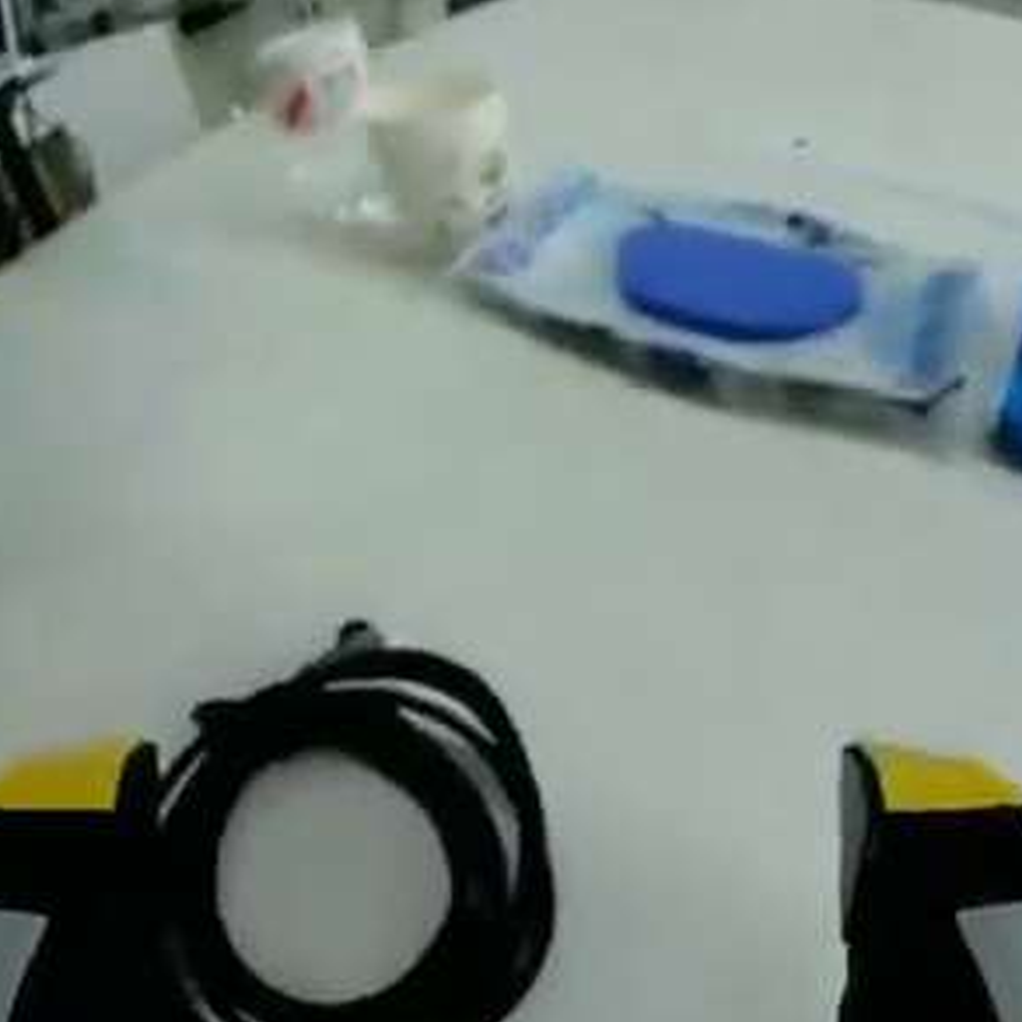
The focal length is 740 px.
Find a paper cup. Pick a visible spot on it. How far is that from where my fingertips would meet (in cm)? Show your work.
Where the fingertips would meet: at (556, 734), depth ~ 12.8 cm
Paper cup: at (446, 127), depth ~ 30.3 cm
Ahead = object depth - fingertip depth = 30.3 - 12.8 = 17.5 cm
Right of the fingertips ~ -3.2 cm
Down from the fingertips ~ -18.7 cm
Straight-line distance = sqrt(ahead**2 + right**2 + down**2) = sqrt(17.5**2 + (-3.2)**2 + (-18.7)**2) = 25.8 cm
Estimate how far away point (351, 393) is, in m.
0.29
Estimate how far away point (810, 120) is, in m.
0.42
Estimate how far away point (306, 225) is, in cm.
42.4
